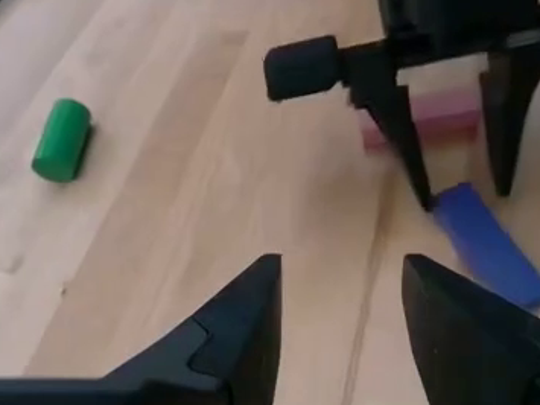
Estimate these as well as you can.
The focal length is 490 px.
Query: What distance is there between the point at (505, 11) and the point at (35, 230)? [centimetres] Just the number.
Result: 32.8
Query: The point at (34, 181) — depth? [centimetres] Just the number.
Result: 39.2
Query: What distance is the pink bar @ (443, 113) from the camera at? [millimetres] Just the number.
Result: 309
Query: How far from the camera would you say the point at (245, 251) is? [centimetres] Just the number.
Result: 30.6
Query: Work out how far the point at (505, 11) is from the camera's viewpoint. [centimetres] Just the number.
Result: 19.2
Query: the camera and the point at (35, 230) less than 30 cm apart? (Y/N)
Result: N.
